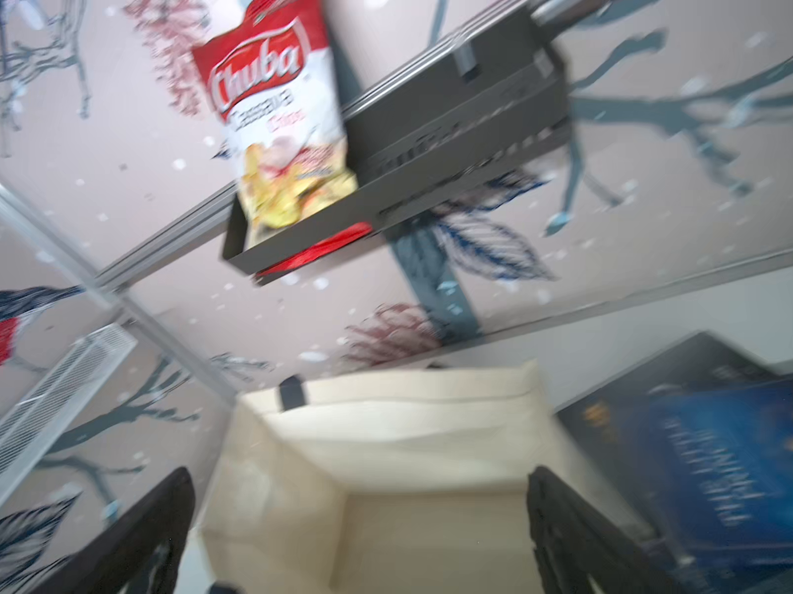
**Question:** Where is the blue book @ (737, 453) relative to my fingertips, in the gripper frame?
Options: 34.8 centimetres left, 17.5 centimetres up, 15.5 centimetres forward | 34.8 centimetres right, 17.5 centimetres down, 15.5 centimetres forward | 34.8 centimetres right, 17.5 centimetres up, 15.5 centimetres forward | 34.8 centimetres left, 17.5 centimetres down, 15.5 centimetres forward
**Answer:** 34.8 centimetres right, 17.5 centimetres down, 15.5 centimetres forward

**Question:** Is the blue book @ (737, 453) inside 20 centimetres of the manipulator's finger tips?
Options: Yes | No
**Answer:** No

